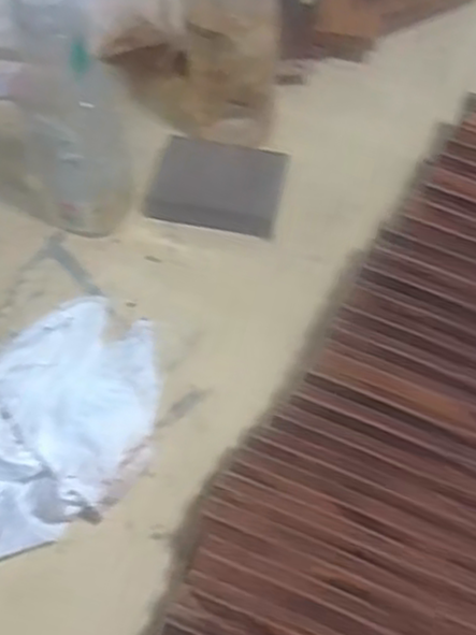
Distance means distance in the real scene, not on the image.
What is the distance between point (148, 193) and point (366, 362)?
9.90 inches

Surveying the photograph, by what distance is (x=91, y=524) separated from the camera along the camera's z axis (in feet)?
1.673

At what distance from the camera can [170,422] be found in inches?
21.48

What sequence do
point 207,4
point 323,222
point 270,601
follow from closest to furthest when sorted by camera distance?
point 270,601 < point 207,4 < point 323,222

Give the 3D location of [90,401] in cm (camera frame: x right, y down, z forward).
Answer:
(-9.4, 5.4, 52.0)

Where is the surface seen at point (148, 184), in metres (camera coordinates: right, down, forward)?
(-0.072, -0.109, 0.658)

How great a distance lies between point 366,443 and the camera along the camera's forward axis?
480 mm

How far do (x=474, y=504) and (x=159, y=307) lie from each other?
27.1cm

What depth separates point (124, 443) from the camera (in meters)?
0.510

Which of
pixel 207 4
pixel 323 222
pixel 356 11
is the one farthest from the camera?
pixel 356 11

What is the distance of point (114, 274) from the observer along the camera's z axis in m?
0.618

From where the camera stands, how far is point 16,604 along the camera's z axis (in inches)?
19.26

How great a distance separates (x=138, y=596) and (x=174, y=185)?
322 mm

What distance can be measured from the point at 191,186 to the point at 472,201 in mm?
225

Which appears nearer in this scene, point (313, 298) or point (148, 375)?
point (148, 375)

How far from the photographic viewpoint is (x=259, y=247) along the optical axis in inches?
24.79

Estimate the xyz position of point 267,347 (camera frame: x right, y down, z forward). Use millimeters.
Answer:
(22, 22, 579)

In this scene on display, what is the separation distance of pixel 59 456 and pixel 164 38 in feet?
1.247

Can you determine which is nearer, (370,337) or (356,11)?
(370,337)

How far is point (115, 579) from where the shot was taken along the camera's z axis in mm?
496

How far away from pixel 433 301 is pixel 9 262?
1.052 feet

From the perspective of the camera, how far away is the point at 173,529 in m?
0.511

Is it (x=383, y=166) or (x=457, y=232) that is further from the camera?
(x=383, y=166)
